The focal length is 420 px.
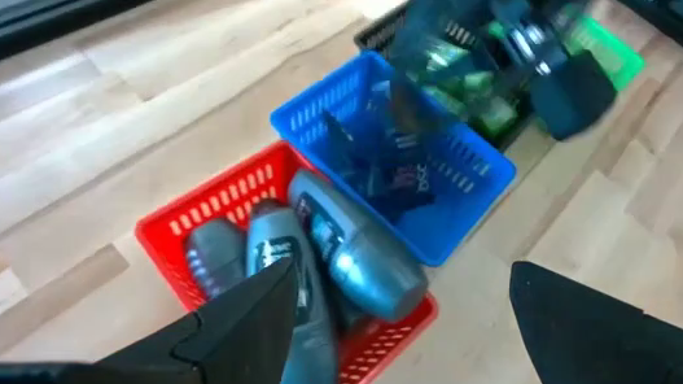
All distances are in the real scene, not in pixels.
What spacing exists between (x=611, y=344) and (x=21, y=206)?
371 mm

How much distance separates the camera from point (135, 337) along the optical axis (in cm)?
28.2

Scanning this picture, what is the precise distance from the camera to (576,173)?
0.39 m

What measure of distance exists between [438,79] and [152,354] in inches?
13.58

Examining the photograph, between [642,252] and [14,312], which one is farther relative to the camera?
[642,252]

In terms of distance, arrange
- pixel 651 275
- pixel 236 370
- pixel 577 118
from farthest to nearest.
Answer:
1. pixel 651 275
2. pixel 577 118
3. pixel 236 370

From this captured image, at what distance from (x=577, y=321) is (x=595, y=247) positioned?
336 mm

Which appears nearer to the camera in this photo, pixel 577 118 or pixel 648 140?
pixel 577 118

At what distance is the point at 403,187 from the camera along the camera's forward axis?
13.72 inches

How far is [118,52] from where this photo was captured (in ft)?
1.31

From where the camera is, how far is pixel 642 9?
1.729 ft

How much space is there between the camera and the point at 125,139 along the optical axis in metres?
0.36

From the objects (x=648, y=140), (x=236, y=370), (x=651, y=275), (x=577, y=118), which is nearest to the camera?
(x=236, y=370)

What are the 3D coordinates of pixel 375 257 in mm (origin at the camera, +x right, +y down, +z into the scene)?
(19, 37, 233)

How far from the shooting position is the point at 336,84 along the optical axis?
356 mm

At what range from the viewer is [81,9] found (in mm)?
402

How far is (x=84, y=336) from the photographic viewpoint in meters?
0.28

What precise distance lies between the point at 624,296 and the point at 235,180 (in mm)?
329

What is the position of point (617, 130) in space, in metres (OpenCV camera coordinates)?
(0.296, -0.066, 0.430)

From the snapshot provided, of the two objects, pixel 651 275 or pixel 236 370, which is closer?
pixel 236 370

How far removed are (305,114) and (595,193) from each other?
0.924ft

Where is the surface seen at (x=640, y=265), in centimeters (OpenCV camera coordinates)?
(26.7, 6.5, 35.4)

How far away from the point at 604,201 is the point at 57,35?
52.7 centimetres
